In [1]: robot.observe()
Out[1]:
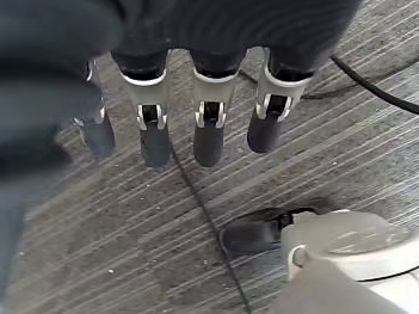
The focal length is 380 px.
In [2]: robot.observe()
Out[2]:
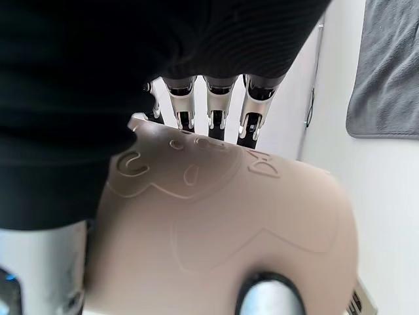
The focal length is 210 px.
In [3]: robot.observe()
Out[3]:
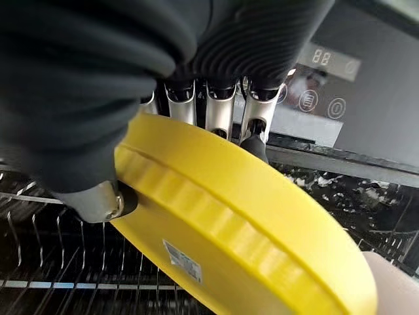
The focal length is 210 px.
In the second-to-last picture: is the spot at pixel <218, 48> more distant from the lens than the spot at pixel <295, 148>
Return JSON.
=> {"result": false}
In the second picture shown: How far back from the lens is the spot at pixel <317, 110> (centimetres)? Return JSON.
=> {"result_cm": 59.3}
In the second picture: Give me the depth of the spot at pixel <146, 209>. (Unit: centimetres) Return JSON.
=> {"result_cm": 8.2}
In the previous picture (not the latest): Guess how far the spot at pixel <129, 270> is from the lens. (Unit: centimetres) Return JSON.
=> {"result_cm": 7.2}
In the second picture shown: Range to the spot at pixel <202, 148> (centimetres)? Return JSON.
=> {"result_cm": 9.9}
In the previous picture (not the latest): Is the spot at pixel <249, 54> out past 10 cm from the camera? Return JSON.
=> {"result": false}
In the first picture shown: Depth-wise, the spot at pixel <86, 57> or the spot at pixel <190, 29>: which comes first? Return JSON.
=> {"result": "spot at pixel <86, 57>"}
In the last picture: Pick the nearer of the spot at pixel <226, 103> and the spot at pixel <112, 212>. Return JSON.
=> {"result": "spot at pixel <112, 212>"}
